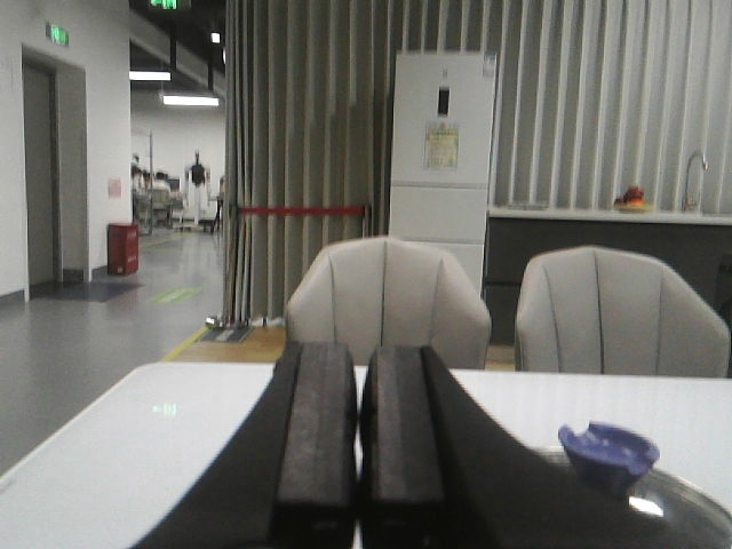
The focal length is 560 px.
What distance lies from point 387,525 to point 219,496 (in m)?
0.023

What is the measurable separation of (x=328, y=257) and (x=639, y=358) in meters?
0.773

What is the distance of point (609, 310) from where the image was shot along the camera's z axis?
4.471ft

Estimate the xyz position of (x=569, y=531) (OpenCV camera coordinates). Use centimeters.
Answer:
(2.2, 3.1, 6.2)

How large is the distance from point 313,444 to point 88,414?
0.652 meters

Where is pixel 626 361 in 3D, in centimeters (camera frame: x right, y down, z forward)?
(61.1, 26.6, 133.3)

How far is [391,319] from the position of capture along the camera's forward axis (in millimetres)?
1386

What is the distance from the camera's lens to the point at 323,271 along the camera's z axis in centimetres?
135.1

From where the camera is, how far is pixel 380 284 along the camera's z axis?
4.606 feet

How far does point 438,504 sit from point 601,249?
147.5 cm

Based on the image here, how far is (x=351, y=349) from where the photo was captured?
53.56 inches

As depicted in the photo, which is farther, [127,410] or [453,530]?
[127,410]

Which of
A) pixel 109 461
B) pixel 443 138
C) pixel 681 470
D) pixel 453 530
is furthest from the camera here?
pixel 443 138

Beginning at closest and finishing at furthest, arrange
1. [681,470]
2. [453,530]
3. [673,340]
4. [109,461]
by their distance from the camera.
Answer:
[453,530] → [109,461] → [681,470] → [673,340]

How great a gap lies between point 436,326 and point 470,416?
1274mm

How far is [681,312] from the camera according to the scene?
1293 millimetres

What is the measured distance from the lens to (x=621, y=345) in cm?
134.2

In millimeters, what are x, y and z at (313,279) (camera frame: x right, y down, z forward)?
(-126, 72, 1328)

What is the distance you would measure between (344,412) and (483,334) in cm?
122.0

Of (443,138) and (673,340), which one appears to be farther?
(443,138)

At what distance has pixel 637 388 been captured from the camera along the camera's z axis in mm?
871

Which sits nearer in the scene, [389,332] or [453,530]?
[453,530]

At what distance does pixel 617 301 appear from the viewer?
136.1 centimetres
